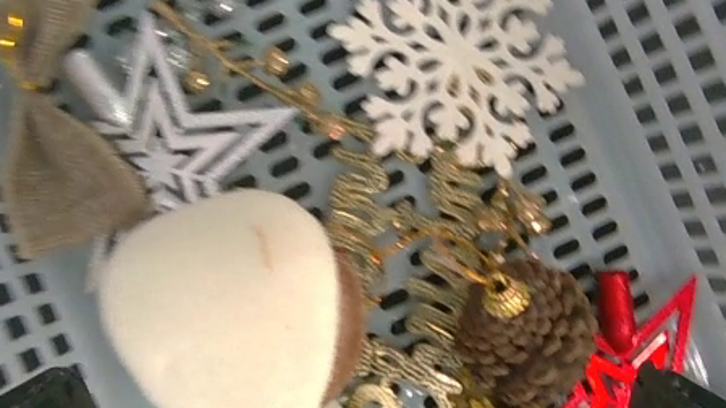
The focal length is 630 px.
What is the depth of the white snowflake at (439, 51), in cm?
21.9
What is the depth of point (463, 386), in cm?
21.1
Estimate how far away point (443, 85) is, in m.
0.217
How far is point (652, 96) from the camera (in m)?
0.205
